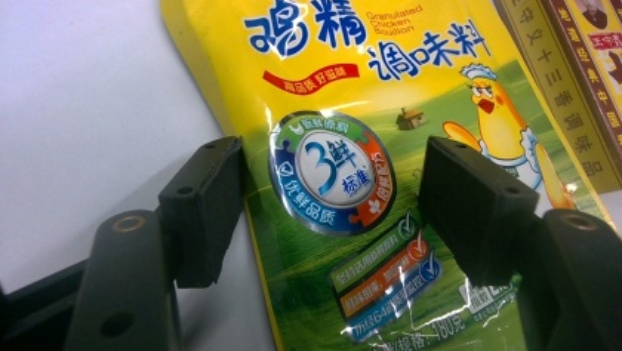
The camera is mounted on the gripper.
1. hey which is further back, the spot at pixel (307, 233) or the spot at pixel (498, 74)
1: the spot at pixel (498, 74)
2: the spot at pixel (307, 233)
1: the spot at pixel (498, 74)
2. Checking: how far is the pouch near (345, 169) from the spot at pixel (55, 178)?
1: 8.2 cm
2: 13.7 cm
1: 8.2 cm
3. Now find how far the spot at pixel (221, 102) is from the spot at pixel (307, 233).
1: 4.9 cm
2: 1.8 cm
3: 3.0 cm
1: 4.9 cm
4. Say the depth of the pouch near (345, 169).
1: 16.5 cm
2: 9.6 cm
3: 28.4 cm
2: 9.6 cm
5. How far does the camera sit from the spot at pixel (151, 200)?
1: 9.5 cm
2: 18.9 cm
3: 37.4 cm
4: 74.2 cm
1: 9.5 cm
